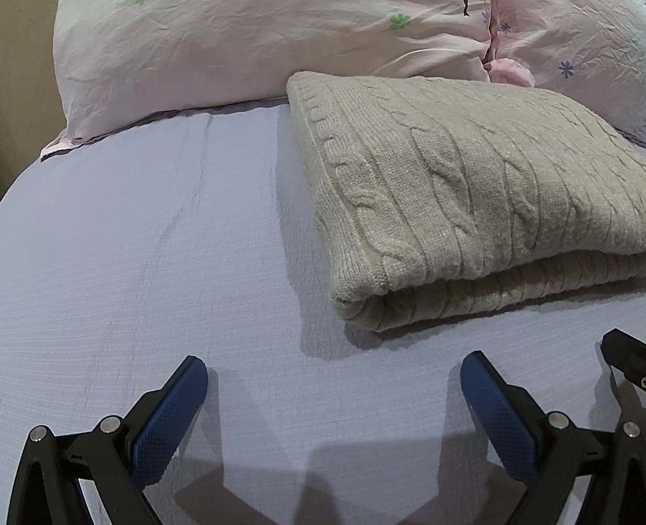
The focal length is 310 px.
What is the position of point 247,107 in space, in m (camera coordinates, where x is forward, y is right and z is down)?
(0.254, -0.070, -0.144)

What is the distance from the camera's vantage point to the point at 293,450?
9.8cm

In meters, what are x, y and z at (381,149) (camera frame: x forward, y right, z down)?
(0.100, 0.020, -0.039)

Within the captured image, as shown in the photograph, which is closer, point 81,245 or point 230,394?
point 230,394

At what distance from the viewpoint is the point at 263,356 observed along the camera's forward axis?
0.12 m

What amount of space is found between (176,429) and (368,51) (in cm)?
30.6

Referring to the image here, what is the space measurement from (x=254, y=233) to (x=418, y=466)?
13.7 cm

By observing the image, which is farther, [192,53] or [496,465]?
[192,53]

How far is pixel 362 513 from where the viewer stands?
0.267 feet

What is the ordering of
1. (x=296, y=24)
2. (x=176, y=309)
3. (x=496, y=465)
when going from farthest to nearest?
(x=296, y=24) → (x=176, y=309) → (x=496, y=465)

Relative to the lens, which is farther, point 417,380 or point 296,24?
point 296,24

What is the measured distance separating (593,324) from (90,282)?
0.30 m

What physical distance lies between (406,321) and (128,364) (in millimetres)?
127

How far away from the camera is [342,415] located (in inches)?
4.19

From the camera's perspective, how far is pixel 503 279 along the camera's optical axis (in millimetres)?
123

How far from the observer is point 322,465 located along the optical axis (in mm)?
94

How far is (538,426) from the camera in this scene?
2.34 inches

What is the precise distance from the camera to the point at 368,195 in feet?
0.33

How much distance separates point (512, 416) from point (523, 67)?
0.39 meters

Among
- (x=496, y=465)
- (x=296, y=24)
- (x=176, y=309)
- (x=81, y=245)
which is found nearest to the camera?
(x=496, y=465)

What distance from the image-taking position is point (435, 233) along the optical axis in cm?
9.8

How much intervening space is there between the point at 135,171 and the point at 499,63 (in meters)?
0.40

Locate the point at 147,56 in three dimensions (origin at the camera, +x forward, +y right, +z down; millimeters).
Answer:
(199, -163, -190)
